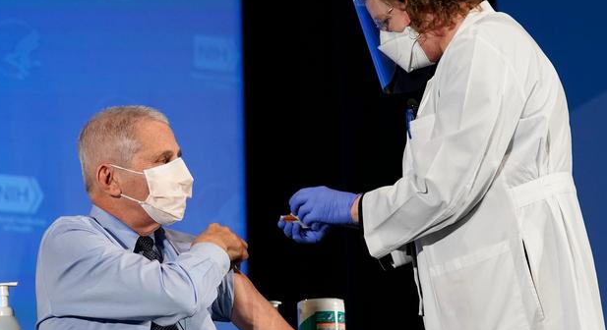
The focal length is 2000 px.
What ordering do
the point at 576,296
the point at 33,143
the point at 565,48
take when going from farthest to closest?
the point at 565,48, the point at 33,143, the point at 576,296

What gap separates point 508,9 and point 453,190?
146 inches

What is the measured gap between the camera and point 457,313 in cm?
423

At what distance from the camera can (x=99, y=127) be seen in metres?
4.81

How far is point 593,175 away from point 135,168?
9.57 ft

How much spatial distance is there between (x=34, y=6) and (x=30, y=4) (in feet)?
0.07

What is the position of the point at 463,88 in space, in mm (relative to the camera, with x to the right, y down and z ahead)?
(337, -160, 4188)

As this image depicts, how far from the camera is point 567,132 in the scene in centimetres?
438

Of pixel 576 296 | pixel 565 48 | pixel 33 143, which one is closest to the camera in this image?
pixel 576 296

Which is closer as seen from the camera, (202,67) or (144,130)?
(144,130)

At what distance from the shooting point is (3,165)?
5.80 metres

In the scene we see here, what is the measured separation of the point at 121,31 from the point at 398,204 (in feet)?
7.64

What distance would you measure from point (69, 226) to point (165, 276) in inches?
14.3

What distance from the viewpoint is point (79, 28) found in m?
6.25

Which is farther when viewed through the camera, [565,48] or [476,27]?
[565,48]

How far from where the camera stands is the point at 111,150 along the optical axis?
4.79 m

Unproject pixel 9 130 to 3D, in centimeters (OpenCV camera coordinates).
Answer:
(-86, -10, 586)

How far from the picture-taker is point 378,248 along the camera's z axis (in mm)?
4408

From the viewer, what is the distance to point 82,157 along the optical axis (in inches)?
192

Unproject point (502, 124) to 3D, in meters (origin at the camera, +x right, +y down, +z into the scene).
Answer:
(0.41, -0.08, 4.15)

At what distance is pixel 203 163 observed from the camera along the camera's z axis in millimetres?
6612

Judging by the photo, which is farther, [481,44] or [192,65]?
[192,65]

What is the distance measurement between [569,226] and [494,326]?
0.90 ft
